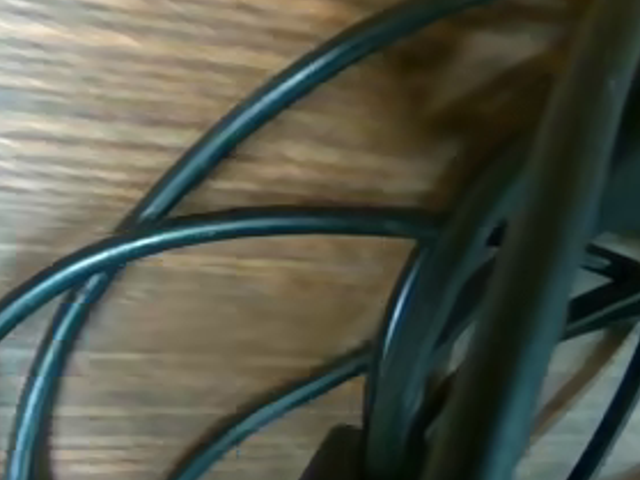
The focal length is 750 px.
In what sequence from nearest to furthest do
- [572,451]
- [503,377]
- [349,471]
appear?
[503,377]
[349,471]
[572,451]

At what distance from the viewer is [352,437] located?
0.296ft

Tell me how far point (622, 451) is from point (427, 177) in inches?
2.55

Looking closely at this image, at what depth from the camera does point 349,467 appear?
0.082m

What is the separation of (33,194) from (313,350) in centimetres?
4.2

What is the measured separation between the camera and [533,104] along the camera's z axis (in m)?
0.097

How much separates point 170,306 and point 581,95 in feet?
0.208

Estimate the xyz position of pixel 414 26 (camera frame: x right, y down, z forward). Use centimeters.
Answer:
(1.1, -2.5, 8.7)

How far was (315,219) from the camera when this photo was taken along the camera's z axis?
0.312ft

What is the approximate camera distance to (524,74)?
0.095m

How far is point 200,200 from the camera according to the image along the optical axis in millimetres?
95

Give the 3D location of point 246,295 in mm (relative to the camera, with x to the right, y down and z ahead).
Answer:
(-10, 7, 102)

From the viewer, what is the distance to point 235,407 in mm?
109

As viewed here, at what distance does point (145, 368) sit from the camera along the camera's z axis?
104mm

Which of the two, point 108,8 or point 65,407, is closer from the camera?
point 108,8

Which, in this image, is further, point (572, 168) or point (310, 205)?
point (310, 205)

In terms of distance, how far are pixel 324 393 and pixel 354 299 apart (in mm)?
16

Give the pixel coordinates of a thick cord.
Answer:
(567,251)
